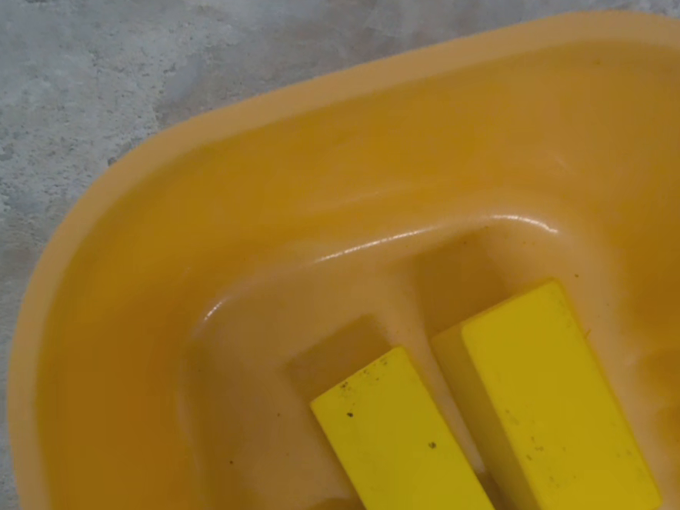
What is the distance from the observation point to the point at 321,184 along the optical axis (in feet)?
0.417

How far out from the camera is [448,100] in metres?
0.111

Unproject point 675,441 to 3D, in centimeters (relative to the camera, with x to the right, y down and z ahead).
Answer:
(9.3, 4.9, 14.1)

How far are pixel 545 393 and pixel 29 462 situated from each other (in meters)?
0.111

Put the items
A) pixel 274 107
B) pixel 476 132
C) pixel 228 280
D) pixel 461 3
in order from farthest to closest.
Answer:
pixel 461 3 > pixel 228 280 > pixel 476 132 > pixel 274 107

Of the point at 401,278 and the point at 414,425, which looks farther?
the point at 401,278

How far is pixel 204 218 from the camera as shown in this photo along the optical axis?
119 millimetres

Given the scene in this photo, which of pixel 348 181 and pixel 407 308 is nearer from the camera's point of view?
pixel 348 181

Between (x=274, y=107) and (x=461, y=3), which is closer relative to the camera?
(x=274, y=107)

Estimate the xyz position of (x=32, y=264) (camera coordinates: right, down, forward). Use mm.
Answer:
(-93, 3, 154)

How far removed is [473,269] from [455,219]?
15 millimetres

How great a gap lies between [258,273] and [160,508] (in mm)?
65

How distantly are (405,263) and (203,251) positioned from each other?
0.192 feet

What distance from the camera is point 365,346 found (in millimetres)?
149

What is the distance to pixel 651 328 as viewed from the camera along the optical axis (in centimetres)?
14.6

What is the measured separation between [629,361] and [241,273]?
0.114m

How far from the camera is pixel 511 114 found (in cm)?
12.2

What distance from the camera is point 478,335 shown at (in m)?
0.125

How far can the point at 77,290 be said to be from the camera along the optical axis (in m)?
0.097

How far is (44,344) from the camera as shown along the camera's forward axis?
0.295ft

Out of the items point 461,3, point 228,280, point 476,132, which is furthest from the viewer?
point 461,3

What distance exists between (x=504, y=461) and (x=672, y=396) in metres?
0.053

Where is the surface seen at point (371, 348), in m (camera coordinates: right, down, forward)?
(0.009, 0.026, 0.149)
